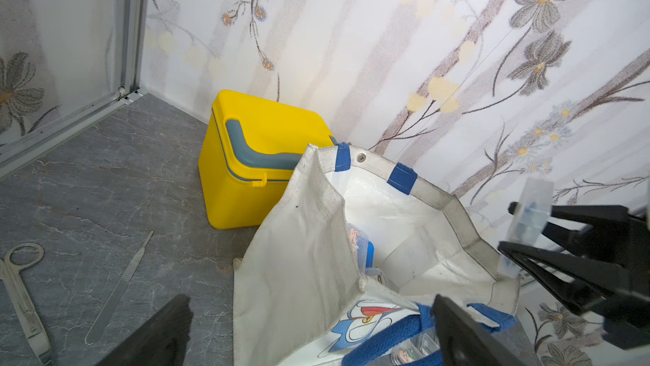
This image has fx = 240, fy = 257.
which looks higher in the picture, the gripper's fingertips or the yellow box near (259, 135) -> the yellow box near (259, 135)
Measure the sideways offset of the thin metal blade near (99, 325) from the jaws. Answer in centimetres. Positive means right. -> -21.6
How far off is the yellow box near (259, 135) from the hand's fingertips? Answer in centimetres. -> 26.5
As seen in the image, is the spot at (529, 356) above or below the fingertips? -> below
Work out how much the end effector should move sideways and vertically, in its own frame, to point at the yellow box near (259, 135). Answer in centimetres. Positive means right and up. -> (-7.2, -2.3)
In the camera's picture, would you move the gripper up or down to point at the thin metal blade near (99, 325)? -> down
